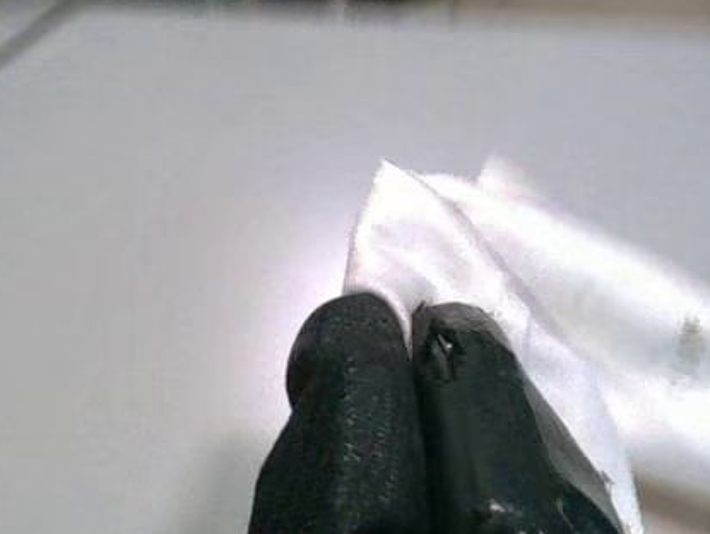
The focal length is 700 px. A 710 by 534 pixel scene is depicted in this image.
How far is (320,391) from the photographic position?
7.0 cm

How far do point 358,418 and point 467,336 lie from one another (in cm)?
2.1

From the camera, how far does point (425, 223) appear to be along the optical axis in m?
0.11

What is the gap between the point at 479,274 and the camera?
110 mm

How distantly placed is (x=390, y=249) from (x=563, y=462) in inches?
1.99

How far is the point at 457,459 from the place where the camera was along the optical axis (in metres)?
0.06

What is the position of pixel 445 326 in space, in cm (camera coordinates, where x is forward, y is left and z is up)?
(8.3, -1.1, -0.7)

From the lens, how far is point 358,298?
0.09 meters

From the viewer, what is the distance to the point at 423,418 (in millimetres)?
72

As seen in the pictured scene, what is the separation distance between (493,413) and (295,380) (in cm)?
2.4

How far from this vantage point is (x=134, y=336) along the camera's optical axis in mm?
304

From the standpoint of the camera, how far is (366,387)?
69 mm

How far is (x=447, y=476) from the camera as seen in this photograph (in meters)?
0.06

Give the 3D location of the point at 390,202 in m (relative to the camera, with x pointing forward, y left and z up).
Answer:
(0.115, -0.006, 0.010)

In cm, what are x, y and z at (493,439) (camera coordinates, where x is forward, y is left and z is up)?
(6.4, -1.3, -1.6)
